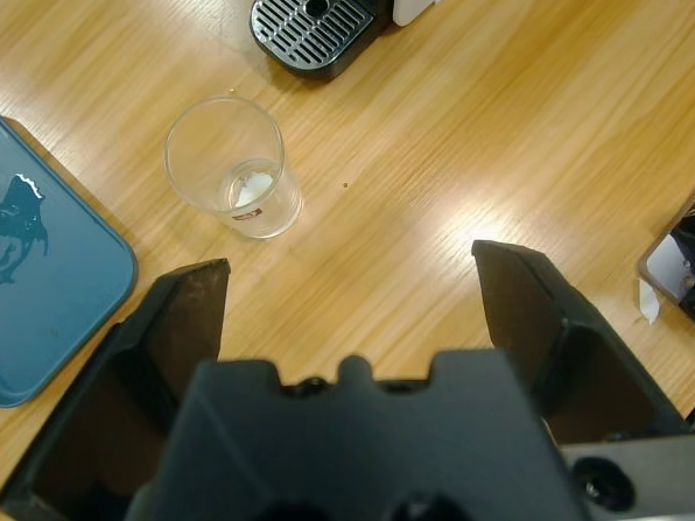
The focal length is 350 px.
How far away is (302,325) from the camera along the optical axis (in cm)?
27.1

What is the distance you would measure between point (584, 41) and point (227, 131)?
30.3cm

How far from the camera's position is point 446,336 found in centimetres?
26.5

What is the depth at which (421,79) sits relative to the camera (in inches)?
11.70

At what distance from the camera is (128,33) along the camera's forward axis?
0.31m

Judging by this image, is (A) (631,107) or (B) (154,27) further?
(B) (154,27)

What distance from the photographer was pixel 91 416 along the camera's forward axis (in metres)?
0.06

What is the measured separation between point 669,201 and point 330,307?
0.29m

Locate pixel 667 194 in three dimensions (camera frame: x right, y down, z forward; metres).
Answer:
(0.258, -0.054, 0.276)

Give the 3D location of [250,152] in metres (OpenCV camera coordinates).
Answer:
(-0.080, -0.088, 0.292)

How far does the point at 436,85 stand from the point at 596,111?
132 mm

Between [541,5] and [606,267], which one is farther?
[541,5]

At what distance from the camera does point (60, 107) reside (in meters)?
0.30

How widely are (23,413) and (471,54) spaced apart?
1.543 ft

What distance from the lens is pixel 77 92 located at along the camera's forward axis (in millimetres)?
306

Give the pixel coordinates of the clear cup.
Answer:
(233,164)

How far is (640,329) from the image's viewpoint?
26.0cm

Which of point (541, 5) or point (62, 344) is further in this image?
point (541, 5)
